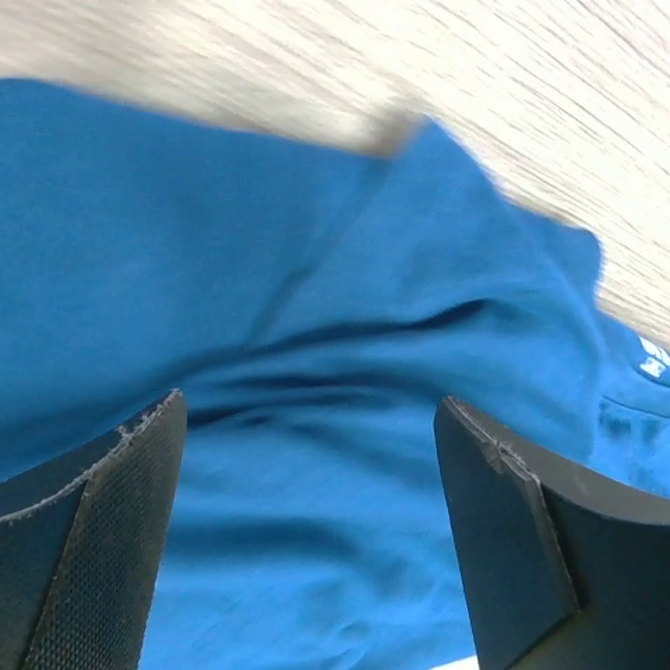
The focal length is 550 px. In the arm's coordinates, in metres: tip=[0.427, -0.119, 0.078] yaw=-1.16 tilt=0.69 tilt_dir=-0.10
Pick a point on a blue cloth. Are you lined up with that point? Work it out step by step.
Blue cloth: at (158, 251)
Spot straight below the gripper: (263, 353)
Gap right in the picture ≈ -0.033 m
Gap up in the picture ≈ 0.037 m
Picture right, in the arm's axes = (cos(yaw), sin(yaw)) = (cos(-1.16), sin(-1.16)) = (0.399, -0.917)
Picture up, in the arm's axes = (-sin(yaw), cos(yaw)) = (0.917, 0.399)
Move = gap right * picture right + gap up * picture up = -0.033 * (0.399, -0.917) + 0.037 * (0.917, 0.399) = (0.021, 0.045) m
New position = tip + move = (0.427, -0.119) + (0.021, 0.045) = (0.448, -0.074) m
Length of the move = sqrt(0.021^2 + 0.045^2) = 0.050 m
Lined up (within 0.02 m)? 0.050 >= 0.02, so no
